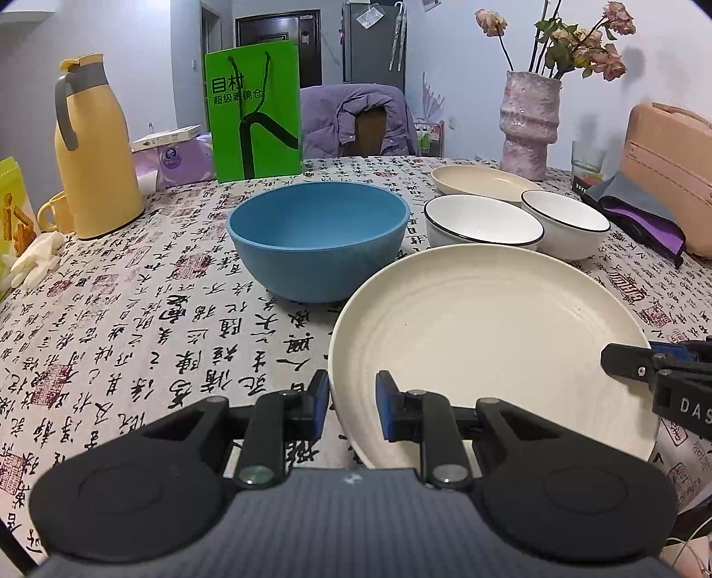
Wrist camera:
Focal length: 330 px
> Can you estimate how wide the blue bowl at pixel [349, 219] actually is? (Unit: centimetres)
12.2 cm.
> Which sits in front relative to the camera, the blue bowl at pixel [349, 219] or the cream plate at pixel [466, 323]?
The cream plate.
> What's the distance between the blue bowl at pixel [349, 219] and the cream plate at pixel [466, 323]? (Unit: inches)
6.7 in.
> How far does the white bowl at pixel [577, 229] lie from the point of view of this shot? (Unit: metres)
0.287 m.
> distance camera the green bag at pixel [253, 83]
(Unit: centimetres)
51.4 cm.
